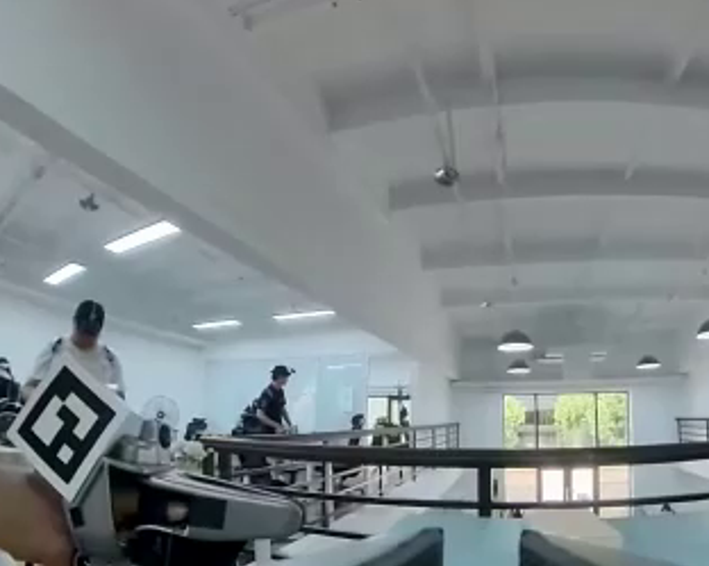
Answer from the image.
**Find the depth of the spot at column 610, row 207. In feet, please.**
11.9 feet

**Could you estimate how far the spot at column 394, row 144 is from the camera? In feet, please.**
11.7 feet

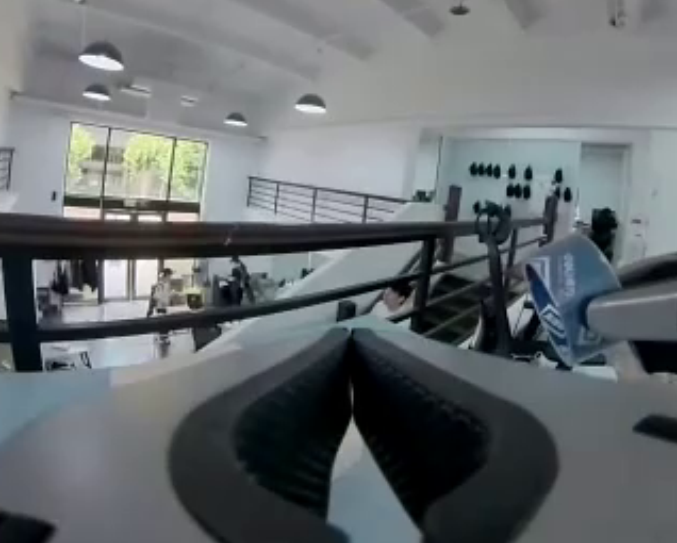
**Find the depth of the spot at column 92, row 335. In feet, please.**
2.0 feet

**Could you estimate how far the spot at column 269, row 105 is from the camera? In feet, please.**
20.2 feet

